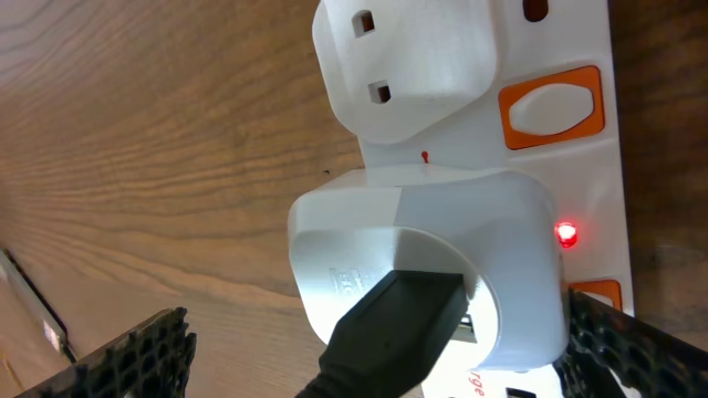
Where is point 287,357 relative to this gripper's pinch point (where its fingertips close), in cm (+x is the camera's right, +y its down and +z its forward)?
(-3.9, 6.4, 12.6)

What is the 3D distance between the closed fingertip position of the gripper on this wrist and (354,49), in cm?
7.5

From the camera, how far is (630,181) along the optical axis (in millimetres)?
99

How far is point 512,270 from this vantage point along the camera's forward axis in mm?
68

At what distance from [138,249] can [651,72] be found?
0.31m

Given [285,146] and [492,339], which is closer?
[492,339]

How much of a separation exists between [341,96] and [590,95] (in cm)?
6.1

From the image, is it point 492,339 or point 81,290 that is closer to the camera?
point 492,339

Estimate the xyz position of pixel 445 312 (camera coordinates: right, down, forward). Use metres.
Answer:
(0.016, 0.020, 0.062)

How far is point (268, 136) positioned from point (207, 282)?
12.6cm

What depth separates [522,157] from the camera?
8.8 cm

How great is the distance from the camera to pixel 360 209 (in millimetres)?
83

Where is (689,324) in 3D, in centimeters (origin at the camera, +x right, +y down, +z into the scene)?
(9.9, 3.7, 10.4)

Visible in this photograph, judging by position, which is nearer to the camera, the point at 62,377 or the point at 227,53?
the point at 62,377

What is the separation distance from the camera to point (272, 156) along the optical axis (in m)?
0.17

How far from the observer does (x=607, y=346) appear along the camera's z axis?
6.9 centimetres

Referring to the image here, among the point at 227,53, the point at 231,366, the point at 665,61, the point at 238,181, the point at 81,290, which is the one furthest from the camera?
the point at 81,290

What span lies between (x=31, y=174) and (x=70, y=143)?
116 mm

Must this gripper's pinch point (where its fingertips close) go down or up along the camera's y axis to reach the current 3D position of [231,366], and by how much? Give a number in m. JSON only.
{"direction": "down", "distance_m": 0.090}

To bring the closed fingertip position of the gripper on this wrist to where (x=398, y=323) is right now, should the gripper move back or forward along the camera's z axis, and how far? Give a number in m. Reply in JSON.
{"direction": "back", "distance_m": 0.036}

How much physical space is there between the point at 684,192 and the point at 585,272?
0.112ft

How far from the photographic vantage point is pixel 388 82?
0.10 metres

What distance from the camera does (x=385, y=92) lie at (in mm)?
102

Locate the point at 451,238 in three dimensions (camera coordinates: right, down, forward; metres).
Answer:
(0.020, 0.008, 0.070)

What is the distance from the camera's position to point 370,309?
0.212 feet

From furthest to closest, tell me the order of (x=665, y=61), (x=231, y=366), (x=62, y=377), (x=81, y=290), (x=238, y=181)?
(x=81, y=290) → (x=231, y=366) → (x=238, y=181) → (x=665, y=61) → (x=62, y=377)

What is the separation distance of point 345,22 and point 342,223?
2.14 inches
